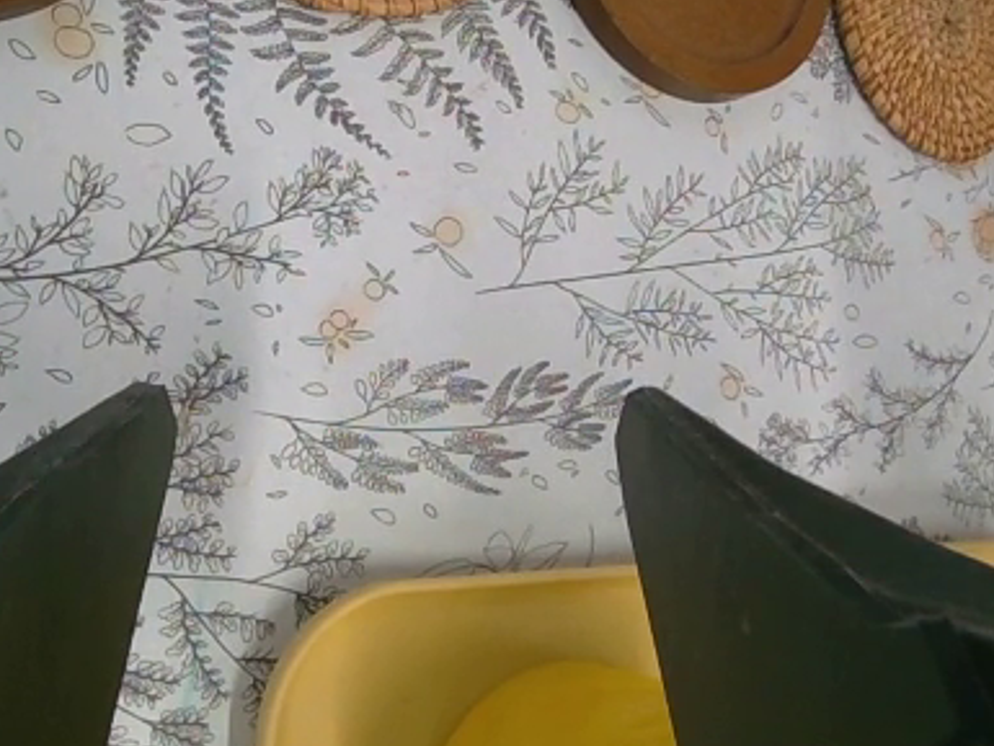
What is the depth value of the yellow tray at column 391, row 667?
1: 5.6 inches 2: 9.7 inches 3: 3.3 inches
2
Check whether the end effector's approach axis comes within 2 inches of the yellow tray.
1: No 2: Yes
1
